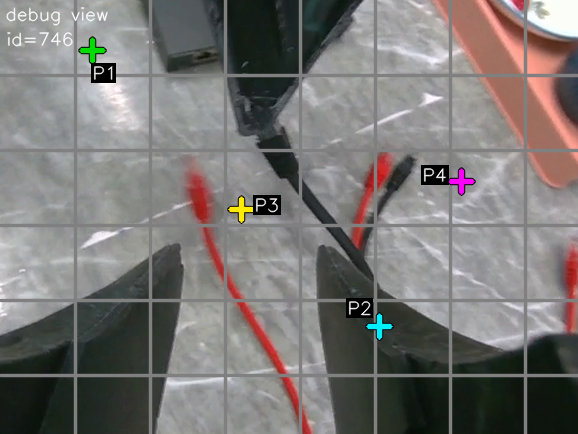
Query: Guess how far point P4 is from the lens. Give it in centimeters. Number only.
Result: 41.5
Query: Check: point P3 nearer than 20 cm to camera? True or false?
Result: False
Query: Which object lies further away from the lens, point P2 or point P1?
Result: point P1
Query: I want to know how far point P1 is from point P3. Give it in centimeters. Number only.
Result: 15.9
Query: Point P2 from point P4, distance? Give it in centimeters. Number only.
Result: 35.9
